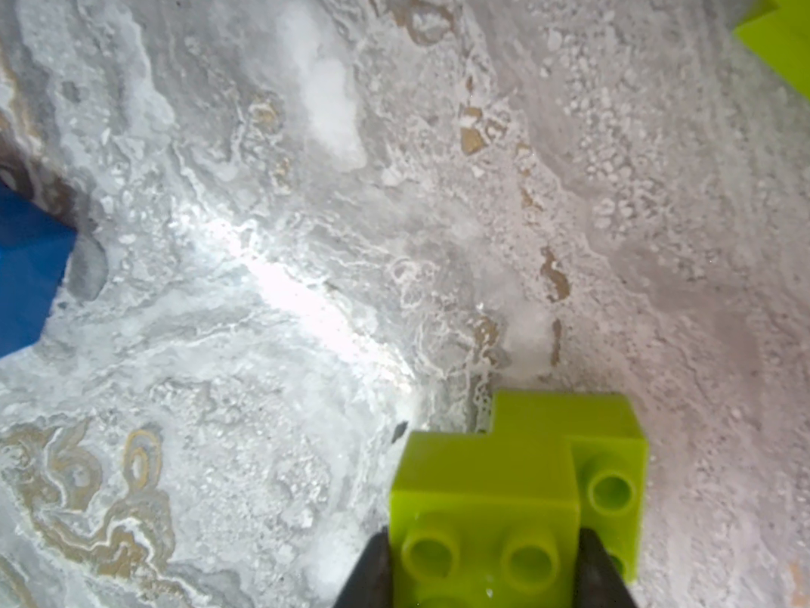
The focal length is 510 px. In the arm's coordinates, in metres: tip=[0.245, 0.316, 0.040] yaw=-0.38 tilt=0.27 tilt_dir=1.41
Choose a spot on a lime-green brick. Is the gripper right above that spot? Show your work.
Lime-green brick: pixel (493, 499)
Going straight down, the gripper lands at: (478, 561)
Error right in the picture ≈ 0.002 m
Error up in the picture ≈ 0.018 m
Picture right, in the arm's axes = (cos(yaw), sin(yaw)) = (cos(-0.38), sin(-0.38)) = (0.929, -0.371)
Picture up, in the arm's axes = (-sin(yaw), cos(yaw)) = (0.371, 0.929)
Move = error right · picture right + error up · picture up = 0.002 · (0.929, -0.371) + 0.018 · (0.371, 0.929) = (0.009, 0.016) m
New position = tip + move = (0.245, 0.316) + (0.009, 0.016) = (0.254, 0.332) m
Length of the move = √(0.009² + 0.016²) = 0.018 m
Lined up (within 0.02 m)? 0.018 < 0.02, so yes
